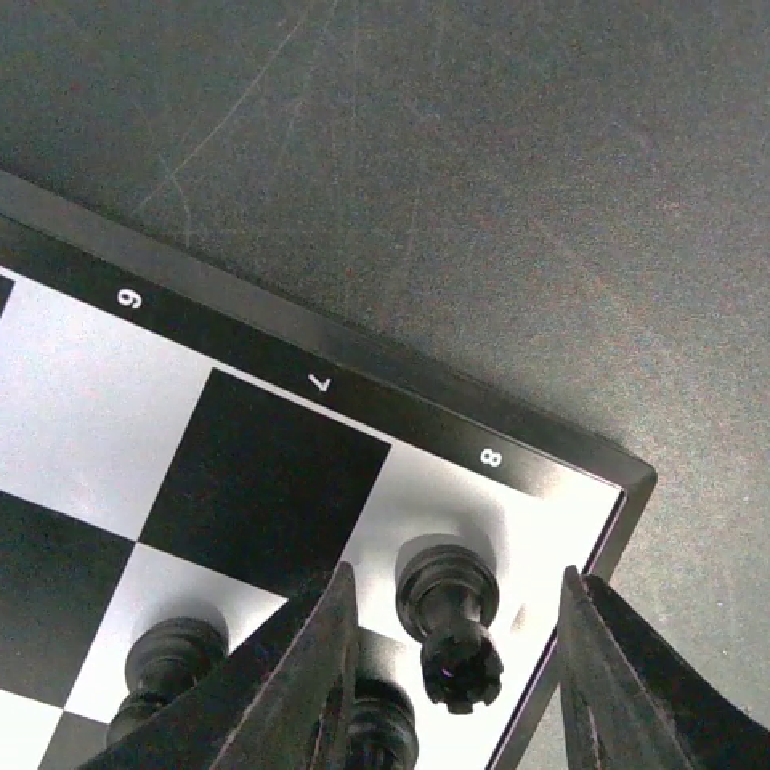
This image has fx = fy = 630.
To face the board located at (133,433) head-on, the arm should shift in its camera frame up.
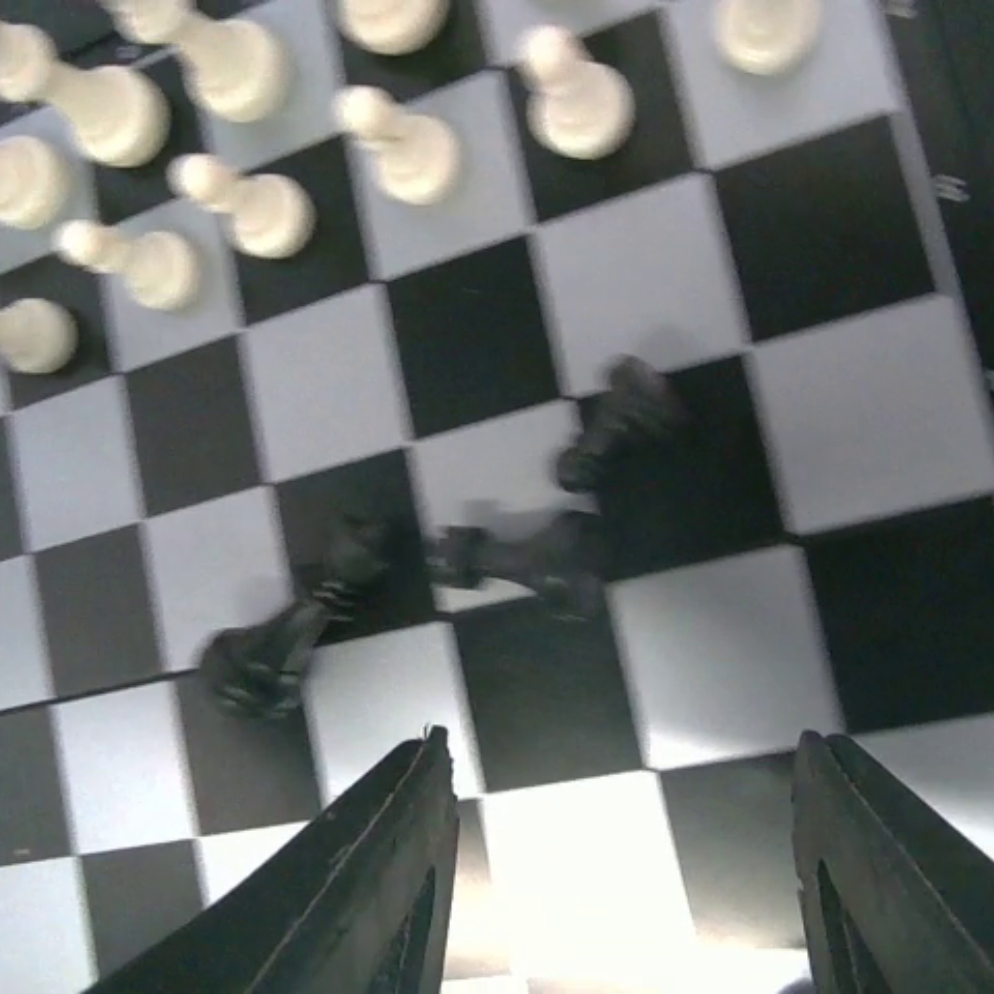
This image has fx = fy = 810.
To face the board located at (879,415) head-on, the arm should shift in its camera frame up.
